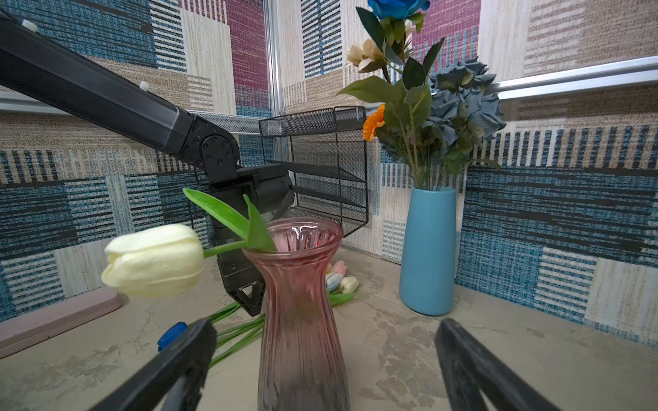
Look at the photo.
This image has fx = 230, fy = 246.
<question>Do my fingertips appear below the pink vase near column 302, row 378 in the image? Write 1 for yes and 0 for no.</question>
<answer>0.</answer>
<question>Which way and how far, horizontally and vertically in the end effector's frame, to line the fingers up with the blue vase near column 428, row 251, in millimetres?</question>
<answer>The gripper should go 183 millimetres right and 166 millimetres down.</answer>
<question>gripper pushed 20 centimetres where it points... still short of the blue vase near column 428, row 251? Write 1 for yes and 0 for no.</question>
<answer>1</answer>
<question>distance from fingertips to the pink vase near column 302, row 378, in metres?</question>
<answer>Estimated at 0.159 metres.</answer>
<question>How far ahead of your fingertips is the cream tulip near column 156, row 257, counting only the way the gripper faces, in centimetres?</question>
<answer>3.0 centimetres or so.</answer>
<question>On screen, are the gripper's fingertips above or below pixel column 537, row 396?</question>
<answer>The gripper's fingertips appear above pixel column 537, row 396 in the picture.</answer>
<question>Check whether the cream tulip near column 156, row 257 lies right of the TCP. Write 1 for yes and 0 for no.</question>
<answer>0</answer>
